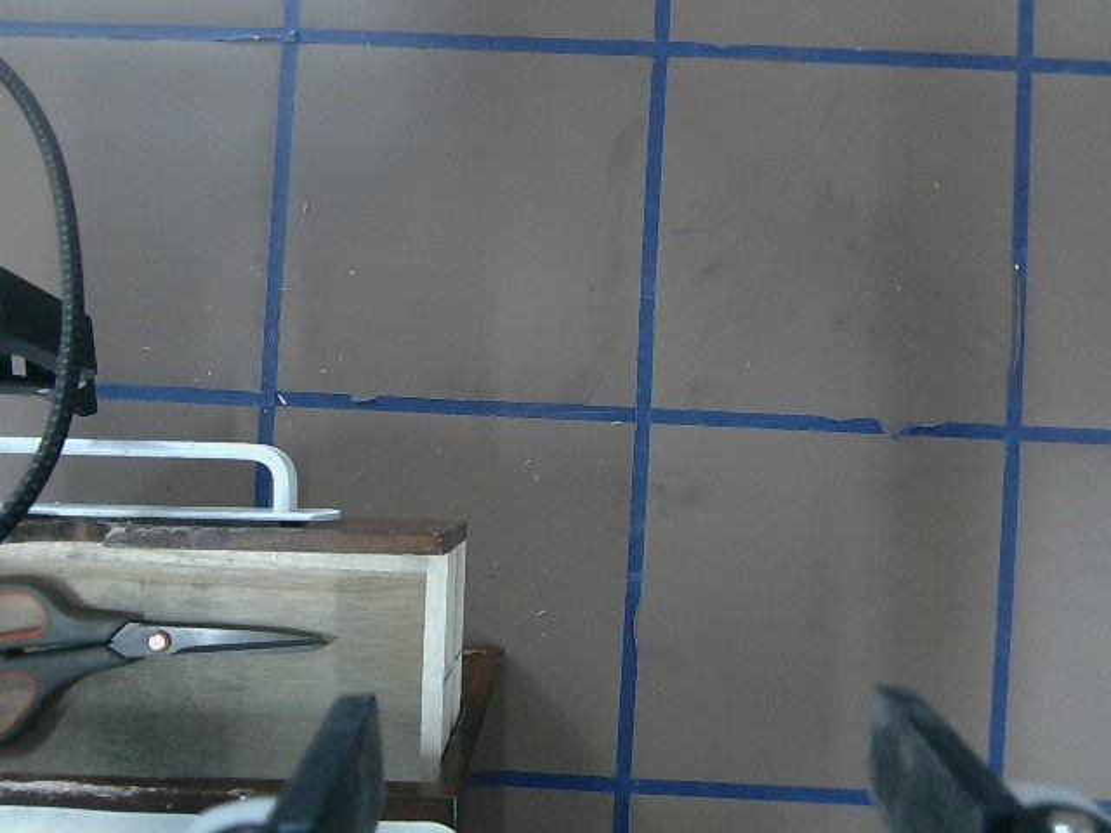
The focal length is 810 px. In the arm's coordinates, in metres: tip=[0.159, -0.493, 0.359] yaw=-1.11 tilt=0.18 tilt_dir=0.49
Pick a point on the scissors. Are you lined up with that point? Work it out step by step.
Scissors: at (56, 641)
Spot straight below the gripper: (587, 549)
Offset right in the picture: about -0.244 m
Offset up in the picture: about -0.024 m
Picture right, in the arm's axes = (cos(yaw), sin(yaw)) = (cos(-1.11), sin(-1.11)) = (0.445, -0.896)
Picture up, in the arm's axes = (-sin(yaw), cos(yaw)) = (0.896, 0.445)
Move = offset right * picture right + offset up * picture up = -0.244 * (0.445, -0.896) + (-0.024) * (0.896, 0.445) = (-0.130, 0.208) m
Target = tip + move = (0.159, -0.493) + (-0.130, 0.208) = (0.029, -0.285) m
Length of the move = sqrt((-0.130)^2 + 0.208^2) = 0.245 m
Lined up (within 0.02 m)? 0.245 >= 0.02, so no
